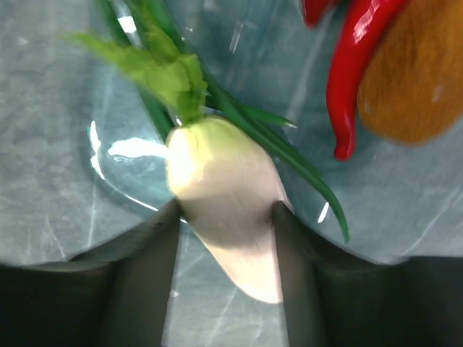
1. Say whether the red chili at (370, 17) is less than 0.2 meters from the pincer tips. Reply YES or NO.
YES
